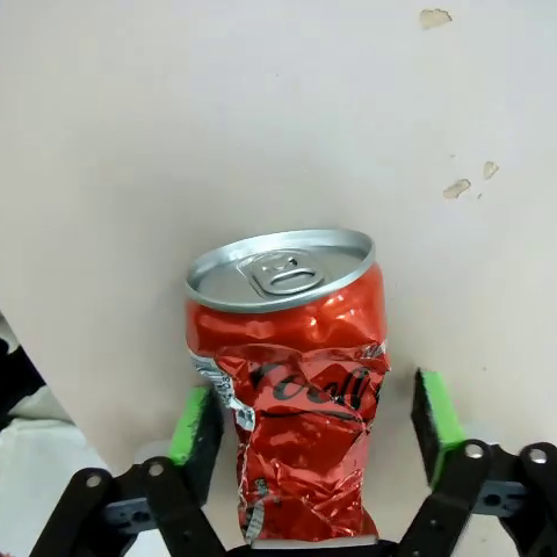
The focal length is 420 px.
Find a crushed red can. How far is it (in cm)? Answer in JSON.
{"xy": [288, 349], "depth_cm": 9.2}
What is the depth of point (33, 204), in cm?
13.3
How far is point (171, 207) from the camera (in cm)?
13.1
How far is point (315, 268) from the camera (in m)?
0.10
